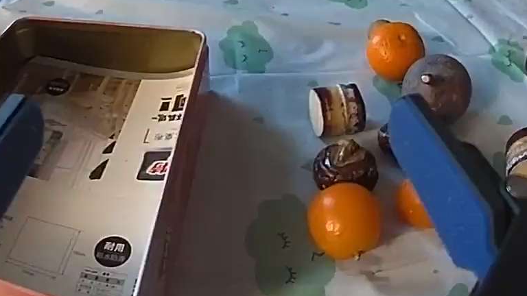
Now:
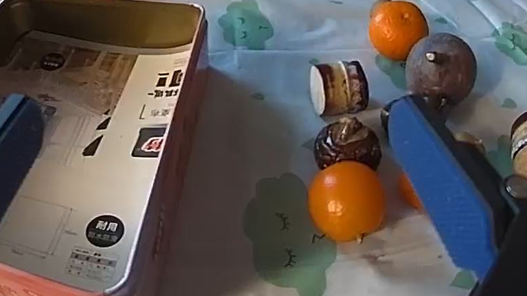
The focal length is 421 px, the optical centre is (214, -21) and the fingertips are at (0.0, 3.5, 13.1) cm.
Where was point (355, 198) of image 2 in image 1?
[352, 217]
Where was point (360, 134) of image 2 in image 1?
[357, 156]
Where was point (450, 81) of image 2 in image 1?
[445, 101]
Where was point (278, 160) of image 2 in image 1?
[279, 182]
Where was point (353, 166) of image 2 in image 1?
[350, 187]
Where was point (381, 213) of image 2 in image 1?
[378, 231]
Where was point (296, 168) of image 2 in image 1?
[296, 189]
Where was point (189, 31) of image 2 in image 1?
[191, 56]
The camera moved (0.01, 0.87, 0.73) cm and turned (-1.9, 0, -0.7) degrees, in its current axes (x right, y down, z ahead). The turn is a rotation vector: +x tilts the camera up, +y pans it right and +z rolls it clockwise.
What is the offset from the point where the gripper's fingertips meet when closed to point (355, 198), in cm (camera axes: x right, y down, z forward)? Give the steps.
Same point in image 1: (352, 217)
Lens distortion: too large to triangulate
Depth ≈ 15.8 cm
Right of the camera ≈ 6.1 cm
Down from the camera ≈ 9.6 cm
From the fingertips = (right, down, depth) - fingertips = (6.1, 9.6, 15.8) - (0.0, 3.5, 13.1) = (6.1, 6.1, 2.7) cm
Is that point where the fingertips would close? no
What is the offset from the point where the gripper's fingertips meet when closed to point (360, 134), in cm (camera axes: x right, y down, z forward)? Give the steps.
Same point in image 1: (357, 156)
Lens distortion: too large to triangulate
Depth ≈ 20.2 cm
Right of the camera ≈ 7.7 cm
Down from the camera ≈ 8.2 cm
From the fingertips = (right, down, depth) - fingertips = (7.7, 8.2, 20.2) - (0.0, 3.5, 13.1) = (7.7, 4.7, 7.1) cm
Is that point where the fingertips would close? no
